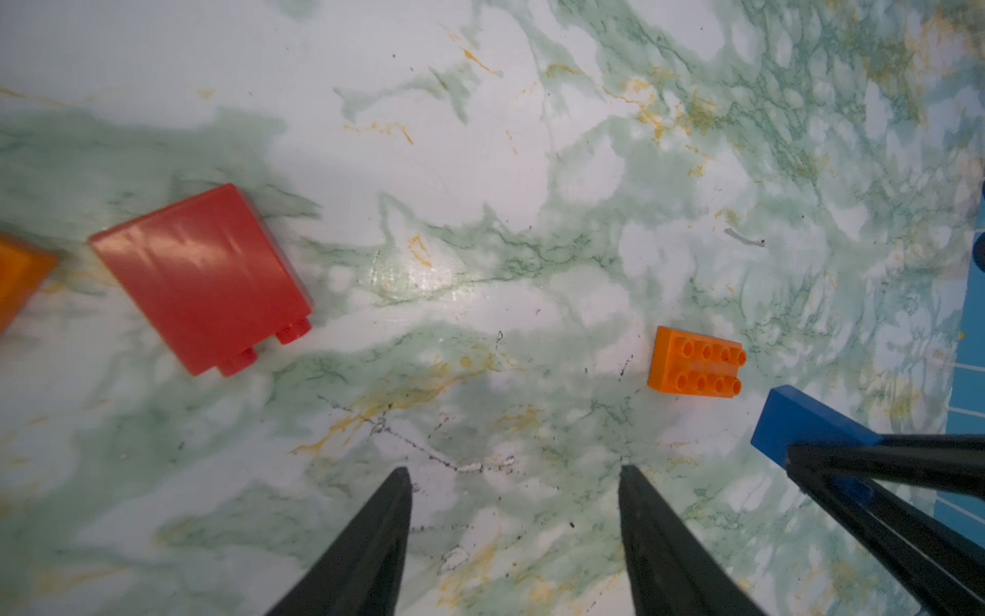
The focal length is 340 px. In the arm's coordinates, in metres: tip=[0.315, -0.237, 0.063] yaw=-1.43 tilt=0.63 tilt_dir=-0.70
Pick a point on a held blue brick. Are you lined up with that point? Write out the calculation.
Held blue brick: at (800, 427)
Where the gripper would land if lowered vertically: (449, 415)
Error right in the picture ≈ 0.147 m
Error up in the picture ≈ -0.015 m
Picture right, in the arm's axes = (cos(yaw), sin(yaw)) = (cos(-1.43), sin(-1.43)) = (0.140, -0.990)
Picture up, in the arm's axes = (-sin(yaw), cos(yaw)) = (0.990, 0.140)
Move = error right × picture right + error up × picture up = 0.147 × (0.140, -0.990) + (-0.015) × (0.990, 0.140) = (0.006, -0.148) m
Goal = tip + move = (0.315, -0.237) + (0.006, -0.148) = (0.321, -0.385) m
Distance to move = √(0.006² + (-0.148)²) = 0.148 m
Lined up (within 0.02 m)? 0.148 ≥ 0.02, so no
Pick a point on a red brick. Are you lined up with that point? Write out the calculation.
Red brick: at (202, 278)
Where the gripper would land if lowered vertically: (449, 415)
Error right in the picture ≈ -0.072 m
Error up in the picture ≈ 0.054 m
Picture right, in the arm's axes = (cos(yaw), sin(yaw)) = (cos(-1.43), sin(-1.43)) = (0.140, -0.990)
Picture up, in the arm's axes = (-sin(yaw), cos(yaw)) = (0.990, 0.140)
Move = error right × picture right + error up × picture up = -0.072 × (0.140, -0.990) + 0.054 × (0.990, 0.140) = (0.043, 0.079) m
Goal = tip + move = (0.315, -0.237) + (0.043, 0.079) = (0.358, -0.158) m
Distance to move = √(0.043² + 0.079²) = 0.090 m
Lined up (within 0.02 m)? 0.090 ≥ 0.02, so no
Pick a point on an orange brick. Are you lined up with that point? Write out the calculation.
Orange brick: at (695, 361)
Where the gripper would land if lowered vertically: (449, 415)
Error right in the picture ≈ 0.135 m
Error up in the picture ≈ 0.007 m
Picture right, in the arm's axes = (cos(yaw), sin(yaw)) = (cos(-1.43), sin(-1.43)) = (0.140, -0.990)
Picture up, in the arm's axes = (-sin(yaw), cos(yaw)) = (0.990, 0.140)
Move = error right × picture right + error up × picture up = 0.135 × (0.140, -0.990) + 0.007 × (0.990, 0.140) = (0.026, -0.133) m
Goal = tip + move = (0.315, -0.237) + (0.026, -0.133) = (0.341, -0.370) m
Distance to move = √(0.026² + (-0.133)²) = 0.136 m
Lined up (within 0.02 m)? 0.136 ≥ 0.02, so no
